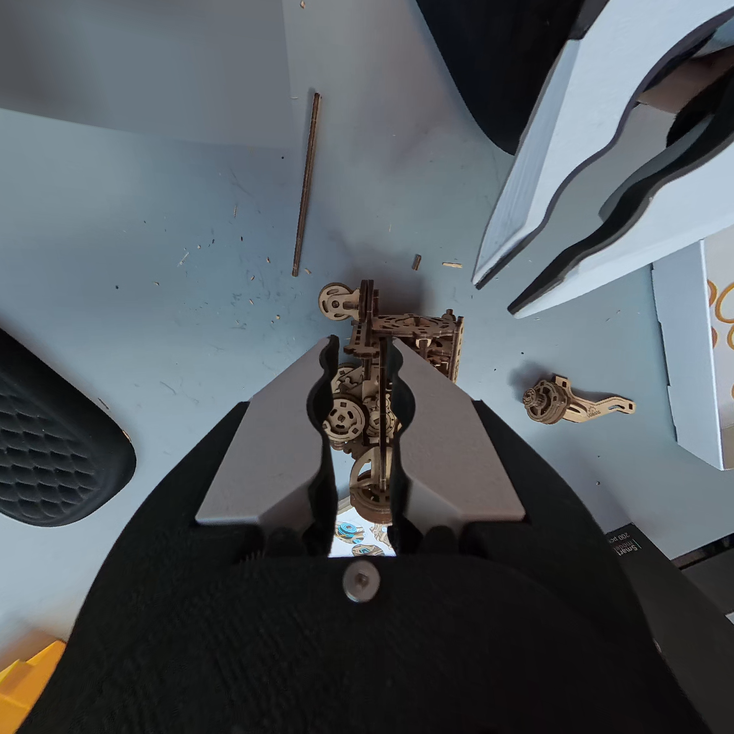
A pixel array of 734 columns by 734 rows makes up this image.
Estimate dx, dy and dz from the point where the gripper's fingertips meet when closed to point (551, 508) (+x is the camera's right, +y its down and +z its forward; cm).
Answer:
(4.0, 4.3, -8.8)

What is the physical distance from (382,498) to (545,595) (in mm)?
110

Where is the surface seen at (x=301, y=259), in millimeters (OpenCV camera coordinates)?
(-42, -70, 199)

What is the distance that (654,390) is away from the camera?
0.761ft

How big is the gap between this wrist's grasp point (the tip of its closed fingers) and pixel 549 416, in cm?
14.5

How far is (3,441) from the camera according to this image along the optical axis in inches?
8.80

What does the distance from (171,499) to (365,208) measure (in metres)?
0.180

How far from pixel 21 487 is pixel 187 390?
0.152m

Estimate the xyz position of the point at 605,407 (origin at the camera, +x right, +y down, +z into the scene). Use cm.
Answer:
(17.5, 3.0, 22.6)

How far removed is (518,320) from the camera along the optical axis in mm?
213

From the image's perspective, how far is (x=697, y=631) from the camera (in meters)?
0.205

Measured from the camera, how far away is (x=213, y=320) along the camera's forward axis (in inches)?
8.35

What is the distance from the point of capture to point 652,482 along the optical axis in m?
0.261

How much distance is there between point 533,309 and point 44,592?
489 mm

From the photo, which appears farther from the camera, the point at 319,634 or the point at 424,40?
the point at 424,40

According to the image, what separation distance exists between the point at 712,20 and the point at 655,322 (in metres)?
0.194

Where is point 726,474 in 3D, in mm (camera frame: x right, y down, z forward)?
(301, 90, 259)

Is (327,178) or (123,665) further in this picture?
(327,178)

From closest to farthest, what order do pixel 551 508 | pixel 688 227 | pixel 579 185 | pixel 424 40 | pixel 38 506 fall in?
pixel 551 508 → pixel 688 227 → pixel 424 40 → pixel 579 185 → pixel 38 506

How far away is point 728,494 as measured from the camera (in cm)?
26.6

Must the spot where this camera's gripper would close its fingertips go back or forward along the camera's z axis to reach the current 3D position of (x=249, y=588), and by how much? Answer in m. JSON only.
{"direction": "back", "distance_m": 0.104}

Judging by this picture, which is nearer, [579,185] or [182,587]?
[182,587]

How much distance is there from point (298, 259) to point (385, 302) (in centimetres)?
6.3

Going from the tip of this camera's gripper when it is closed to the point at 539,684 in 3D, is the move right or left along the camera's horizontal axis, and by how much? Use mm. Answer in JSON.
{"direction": "right", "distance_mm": 24}

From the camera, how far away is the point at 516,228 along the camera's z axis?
0.315ft

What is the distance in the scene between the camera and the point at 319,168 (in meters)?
0.181

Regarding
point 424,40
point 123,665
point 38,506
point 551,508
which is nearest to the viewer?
point 123,665
